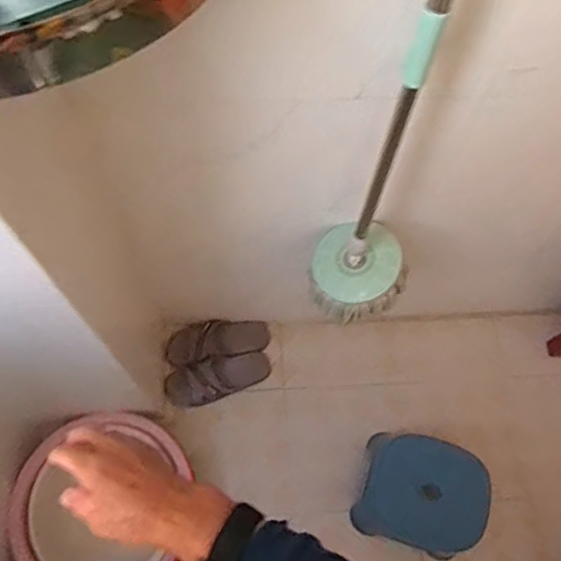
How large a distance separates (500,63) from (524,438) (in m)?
1.160

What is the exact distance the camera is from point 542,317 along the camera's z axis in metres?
1.539

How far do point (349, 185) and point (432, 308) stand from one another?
0.778 meters

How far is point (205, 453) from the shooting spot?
1466 mm

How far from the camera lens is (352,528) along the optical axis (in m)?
1.418

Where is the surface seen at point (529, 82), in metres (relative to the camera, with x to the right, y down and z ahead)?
(0.327, -0.259, 0.744)

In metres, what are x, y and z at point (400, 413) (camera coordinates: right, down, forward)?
(0.316, 0.346, 1.533)

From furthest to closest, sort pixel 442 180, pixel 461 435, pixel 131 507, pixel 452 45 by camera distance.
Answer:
pixel 461 435
pixel 442 180
pixel 452 45
pixel 131 507

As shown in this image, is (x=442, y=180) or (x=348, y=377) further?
(x=348, y=377)

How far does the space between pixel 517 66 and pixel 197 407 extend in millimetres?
1092

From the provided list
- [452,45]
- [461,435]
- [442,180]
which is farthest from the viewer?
[461,435]

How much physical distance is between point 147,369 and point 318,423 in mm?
457

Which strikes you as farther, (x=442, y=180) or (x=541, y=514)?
(x=541, y=514)

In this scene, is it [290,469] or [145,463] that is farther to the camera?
[290,469]

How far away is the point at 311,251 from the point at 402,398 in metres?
0.627

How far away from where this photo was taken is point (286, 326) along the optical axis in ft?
5.107

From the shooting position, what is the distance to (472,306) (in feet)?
5.260

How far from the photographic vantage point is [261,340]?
1550mm

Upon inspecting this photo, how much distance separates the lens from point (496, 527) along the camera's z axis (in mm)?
1418

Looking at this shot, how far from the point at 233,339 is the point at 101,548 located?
2.137 feet

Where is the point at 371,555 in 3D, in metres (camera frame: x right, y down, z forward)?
(0.213, 0.637, 1.381)

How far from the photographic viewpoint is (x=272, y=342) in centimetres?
155.4

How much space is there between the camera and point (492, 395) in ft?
5.235
